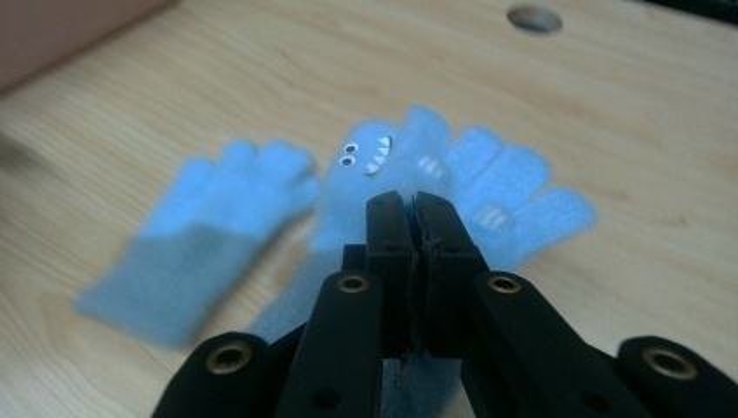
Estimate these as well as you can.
(1) Give the true size of the blue fleece glove at pixel [232, 201] along its longest axis. (in mm)
Solution: approx. 129 mm
